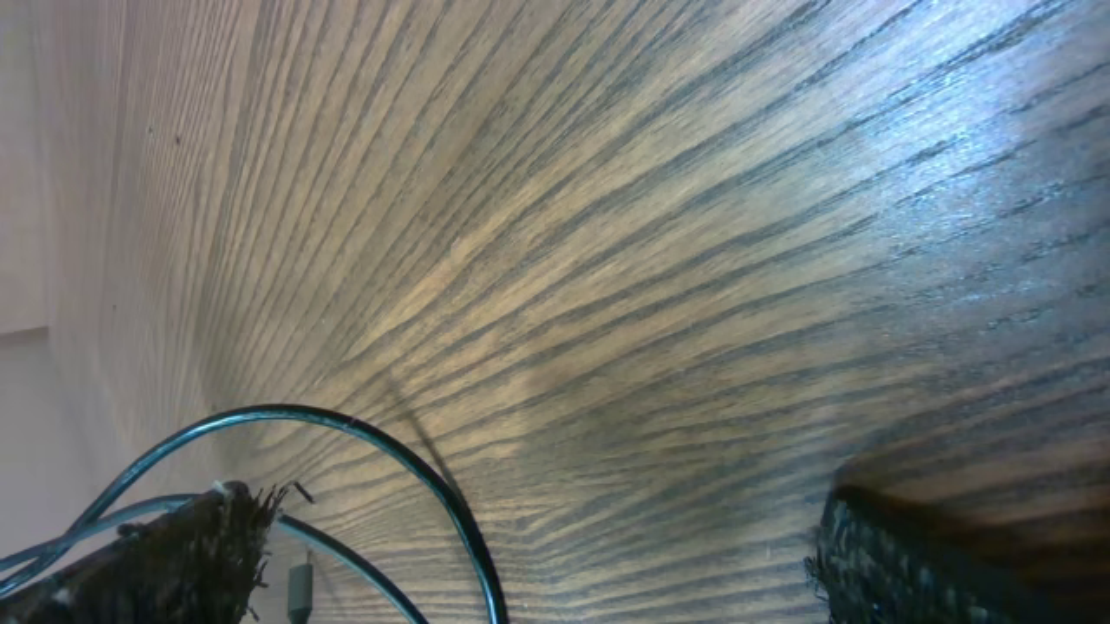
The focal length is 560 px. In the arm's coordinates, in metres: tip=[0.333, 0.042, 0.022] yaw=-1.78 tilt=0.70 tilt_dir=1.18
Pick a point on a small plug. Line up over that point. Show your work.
Small plug: at (302, 571)
Spot straight below the gripper: (650, 437)
Gap right in the image: about -0.201 m
Gap up in the image: about -0.158 m
Image right, in the arm's axes = (cos(yaw), sin(yaw)) = (cos(-1.78), sin(-1.78)) = (-0.208, -0.978)
Image up, in the arm's axes = (-sin(yaw), cos(yaw)) = (0.978, -0.208)
Move = gap right * image right + gap up * image up = -0.201 * (-0.208, -0.978) + (-0.158) * (0.978, -0.208) = (-0.113, 0.229) m
New position = tip + move = (0.333, 0.042) + (-0.113, 0.229) = (0.220, 0.271) m
Distance to move = sqrt((-0.113)^2 + 0.229^2) = 0.255 m
Lined up before moving (within 0.02 m)? 0.255 >= 0.02, so no
